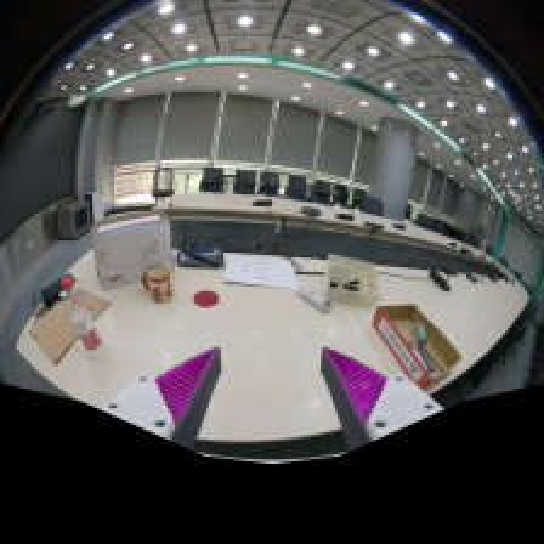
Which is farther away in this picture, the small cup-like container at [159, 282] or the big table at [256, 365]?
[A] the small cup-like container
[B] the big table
[A] the small cup-like container
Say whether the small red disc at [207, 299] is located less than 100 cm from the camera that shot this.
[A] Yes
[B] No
[A] Yes
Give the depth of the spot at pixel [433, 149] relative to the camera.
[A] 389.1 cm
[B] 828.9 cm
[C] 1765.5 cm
[A] 389.1 cm
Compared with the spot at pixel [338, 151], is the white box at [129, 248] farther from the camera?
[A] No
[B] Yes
[A] No
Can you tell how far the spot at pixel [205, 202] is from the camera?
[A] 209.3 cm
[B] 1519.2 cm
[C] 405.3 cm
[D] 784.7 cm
[A] 209.3 cm
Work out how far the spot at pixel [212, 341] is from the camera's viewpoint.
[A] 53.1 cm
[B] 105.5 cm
[A] 53.1 cm
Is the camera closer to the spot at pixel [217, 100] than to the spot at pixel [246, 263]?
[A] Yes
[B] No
[B] No
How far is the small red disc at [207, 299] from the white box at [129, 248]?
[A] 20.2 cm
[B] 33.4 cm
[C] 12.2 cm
[B] 33.4 cm
